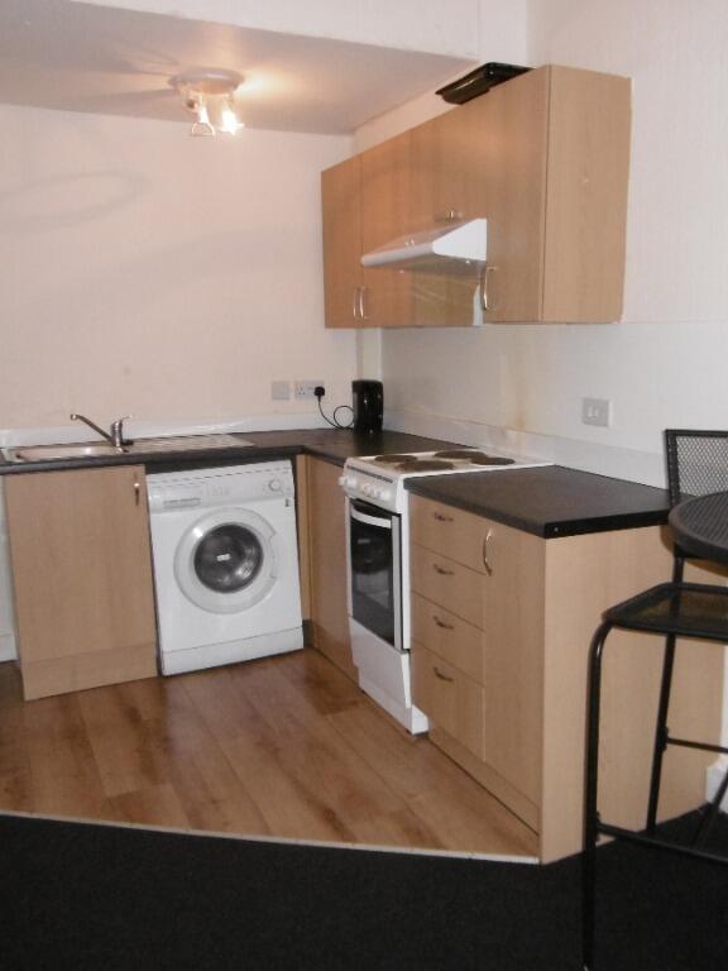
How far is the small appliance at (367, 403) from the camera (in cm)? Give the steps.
Opposite edges: (367, 379), (367, 434)
Actual span ~ 27.1 cm
Span in the image = 434 - 379 = 55 px
Focal length ~ 900 px
Depth = focal length * actual span / span in the image = 900 * 27.1 / 55 = 443.5 cm
